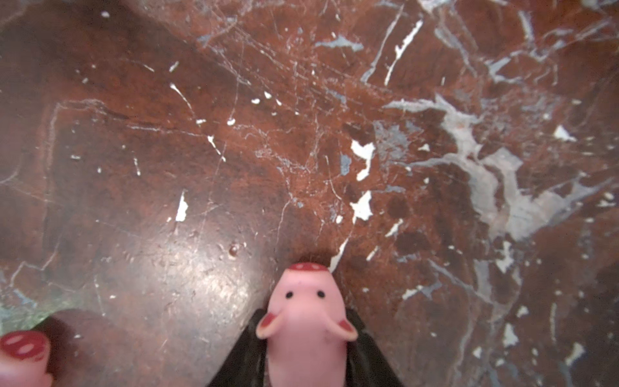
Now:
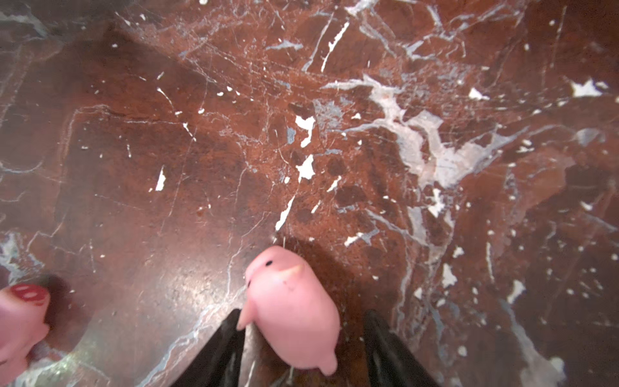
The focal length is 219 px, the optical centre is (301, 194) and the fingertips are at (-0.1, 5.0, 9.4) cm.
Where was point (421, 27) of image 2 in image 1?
[510, 39]
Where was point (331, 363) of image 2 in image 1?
out of view
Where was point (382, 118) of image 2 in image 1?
[454, 153]
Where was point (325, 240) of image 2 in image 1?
[381, 291]
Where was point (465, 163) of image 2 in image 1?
[541, 214]
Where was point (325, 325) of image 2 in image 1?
out of view
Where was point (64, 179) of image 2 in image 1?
[51, 197]
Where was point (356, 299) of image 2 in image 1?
[412, 356]
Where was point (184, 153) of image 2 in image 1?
[210, 175]
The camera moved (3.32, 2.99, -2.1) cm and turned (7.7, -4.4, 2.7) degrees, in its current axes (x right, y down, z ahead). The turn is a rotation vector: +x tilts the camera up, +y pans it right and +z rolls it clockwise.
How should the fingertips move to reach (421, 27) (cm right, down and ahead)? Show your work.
Same point in image 1: (510, 39)
Lens distortion: small
Without the rotation = (510, 39) rotated by (-7.7, 4.4, -2.7) degrees = (517, 60)
Disparity in x = 517 - 421 = 96 px
Pixels from centre = 517 - 301 = 216 px
Depth = (focal length · move right - pixels from centre · move ahead) / disparity = (219 · 3.32 - 216 · (-2.1)) / 96 = (727.08 - (-453.6)) / 96 = 1180.68 / 96 = 12.3 cm
Right of the camera ≈ 6.8 cm
Down from the camera ≈ -8.9 cm
From the fingertips = (right, down, depth) - fingertips = (6.8, -8.9, 12.3) - (-0.1, 5.0, 9.4) = (6.9, -13.9, 2.9) cm
Between the fingers? no
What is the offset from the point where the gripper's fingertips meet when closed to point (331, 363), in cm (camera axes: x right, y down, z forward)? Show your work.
Same point in image 1: out of view, so can't triangulate
Depth by eye ≈ 9.1 cm
Right of the camera ≈ 1.3 cm
Down from the camera ≈ 6.6 cm
From the fingertips = (right, down, depth) - fingertips = (1.3, 6.6, 9.1) - (-0.1, 5.0, 9.4) = (1.4, 1.6, -0.3) cm
Between the fingers? maybe
